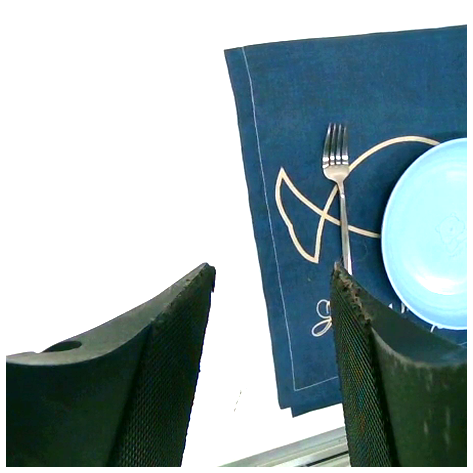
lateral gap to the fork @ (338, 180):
right by 6 cm
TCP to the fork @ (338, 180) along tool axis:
21 cm
